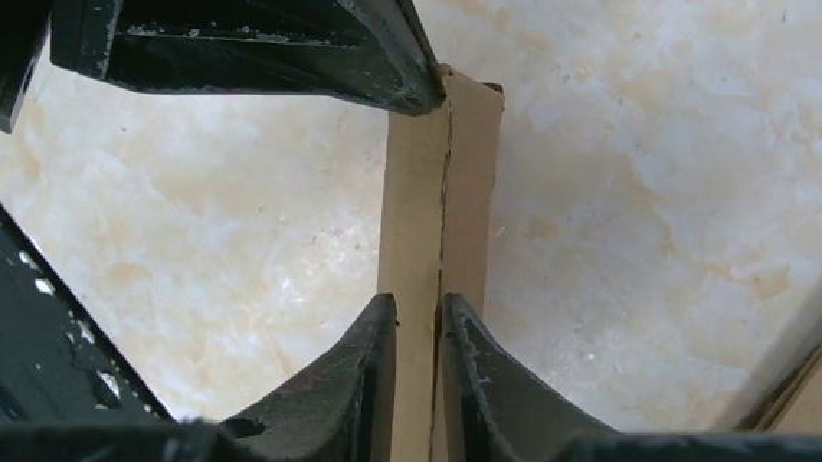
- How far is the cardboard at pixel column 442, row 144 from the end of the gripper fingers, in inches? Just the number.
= 1.8
